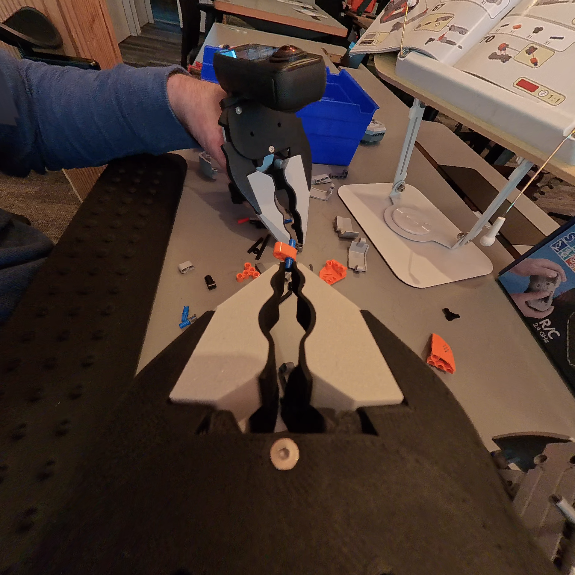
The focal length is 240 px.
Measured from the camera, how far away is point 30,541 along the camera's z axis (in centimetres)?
12.5

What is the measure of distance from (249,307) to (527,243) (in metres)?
0.526

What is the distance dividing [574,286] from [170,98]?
0.476 meters

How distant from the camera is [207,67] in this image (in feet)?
1.516

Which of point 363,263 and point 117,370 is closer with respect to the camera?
point 117,370

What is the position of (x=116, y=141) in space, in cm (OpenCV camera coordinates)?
(-21.5, -18.3, 30.3)

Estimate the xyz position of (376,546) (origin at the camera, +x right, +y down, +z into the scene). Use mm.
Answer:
(14, 41, 39)

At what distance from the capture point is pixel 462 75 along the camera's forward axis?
0.226 metres

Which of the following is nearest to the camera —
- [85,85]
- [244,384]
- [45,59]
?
[244,384]

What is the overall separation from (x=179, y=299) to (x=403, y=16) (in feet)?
1.406

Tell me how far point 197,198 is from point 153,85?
125 millimetres

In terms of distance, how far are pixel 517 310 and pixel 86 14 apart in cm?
89.0

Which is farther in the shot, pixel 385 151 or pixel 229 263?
pixel 385 151

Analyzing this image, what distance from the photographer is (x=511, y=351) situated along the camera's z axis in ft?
0.879

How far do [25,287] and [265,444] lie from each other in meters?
0.276

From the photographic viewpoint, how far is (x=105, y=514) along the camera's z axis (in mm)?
41

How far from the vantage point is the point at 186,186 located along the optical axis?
35.7 centimetres

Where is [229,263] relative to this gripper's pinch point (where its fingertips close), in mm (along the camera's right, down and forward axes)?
(-69, -13, 131)

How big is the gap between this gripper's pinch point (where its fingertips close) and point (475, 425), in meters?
0.225

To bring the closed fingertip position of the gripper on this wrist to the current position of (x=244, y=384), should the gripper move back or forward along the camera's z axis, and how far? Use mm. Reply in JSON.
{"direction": "back", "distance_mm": 85}

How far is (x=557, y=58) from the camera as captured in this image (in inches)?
7.79

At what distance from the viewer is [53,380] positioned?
0.169 m

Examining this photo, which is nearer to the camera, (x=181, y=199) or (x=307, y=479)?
(x=307, y=479)

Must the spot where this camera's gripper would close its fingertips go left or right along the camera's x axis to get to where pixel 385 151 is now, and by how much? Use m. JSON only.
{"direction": "right", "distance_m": 0.219}

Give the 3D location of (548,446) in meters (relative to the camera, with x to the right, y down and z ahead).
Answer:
(0.137, 0.083, 0.126)

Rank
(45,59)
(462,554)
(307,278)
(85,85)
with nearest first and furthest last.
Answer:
1. (462,554)
2. (307,278)
3. (85,85)
4. (45,59)

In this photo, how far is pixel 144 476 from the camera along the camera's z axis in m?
0.046
